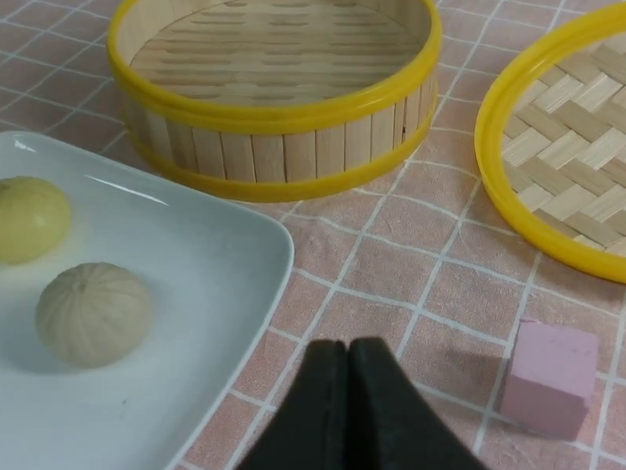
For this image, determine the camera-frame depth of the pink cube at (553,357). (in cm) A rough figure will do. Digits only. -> 31
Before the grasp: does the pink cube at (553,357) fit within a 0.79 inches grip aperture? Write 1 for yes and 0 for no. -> 0
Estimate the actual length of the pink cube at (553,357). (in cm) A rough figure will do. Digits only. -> 5
